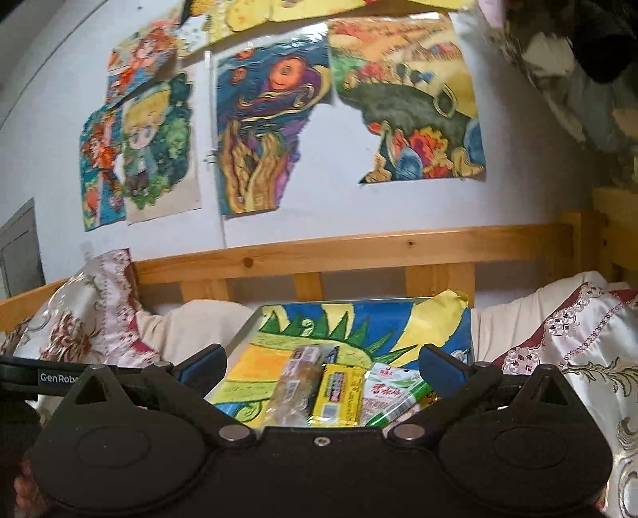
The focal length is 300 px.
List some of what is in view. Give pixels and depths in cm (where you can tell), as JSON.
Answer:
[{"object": "clear packet", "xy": [297, 382]}, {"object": "yellow packet", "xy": [339, 394], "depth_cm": 32.3}, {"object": "painted board", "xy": [382, 318], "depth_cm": 45.5}]

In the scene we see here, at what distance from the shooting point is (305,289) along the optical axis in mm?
518

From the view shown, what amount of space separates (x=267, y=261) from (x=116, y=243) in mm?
510

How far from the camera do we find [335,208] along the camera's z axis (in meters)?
0.542

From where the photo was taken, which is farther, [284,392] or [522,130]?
[522,130]

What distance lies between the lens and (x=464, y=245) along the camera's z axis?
17.15 inches

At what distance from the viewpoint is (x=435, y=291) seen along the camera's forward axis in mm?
464

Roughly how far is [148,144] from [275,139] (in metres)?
0.353

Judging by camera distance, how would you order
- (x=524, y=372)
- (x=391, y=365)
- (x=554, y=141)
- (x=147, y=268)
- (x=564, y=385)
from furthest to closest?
(x=147, y=268) > (x=554, y=141) > (x=391, y=365) > (x=524, y=372) > (x=564, y=385)

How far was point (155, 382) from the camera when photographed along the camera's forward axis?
0.074m

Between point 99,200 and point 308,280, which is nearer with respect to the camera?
point 308,280

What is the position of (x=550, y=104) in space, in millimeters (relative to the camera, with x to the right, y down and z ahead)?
(394, -296, 336)

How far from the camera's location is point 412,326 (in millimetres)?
429

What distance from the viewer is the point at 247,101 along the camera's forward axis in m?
0.524

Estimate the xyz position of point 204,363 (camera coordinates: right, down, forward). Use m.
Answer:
(-0.047, 0.035, 0.108)

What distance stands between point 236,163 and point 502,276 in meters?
0.546

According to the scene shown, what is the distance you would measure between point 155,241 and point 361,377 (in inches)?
23.00

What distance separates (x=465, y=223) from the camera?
49.0 centimetres
